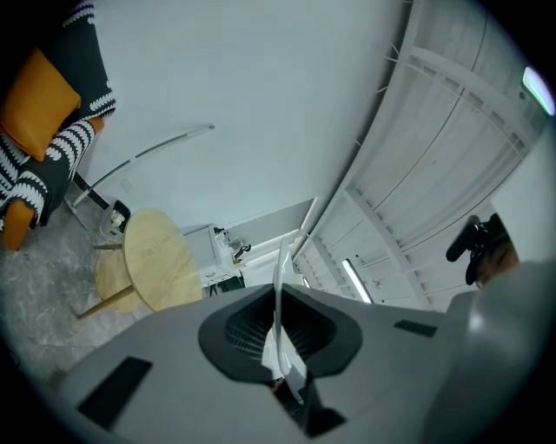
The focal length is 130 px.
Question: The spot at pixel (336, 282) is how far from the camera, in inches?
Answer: 114.4 in or so.

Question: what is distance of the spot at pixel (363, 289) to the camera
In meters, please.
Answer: That's 1.872 m.

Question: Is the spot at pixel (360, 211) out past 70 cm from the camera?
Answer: Yes

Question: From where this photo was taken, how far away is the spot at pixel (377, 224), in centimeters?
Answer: Somewhere near 157.3 cm.

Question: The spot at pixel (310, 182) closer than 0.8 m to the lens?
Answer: No

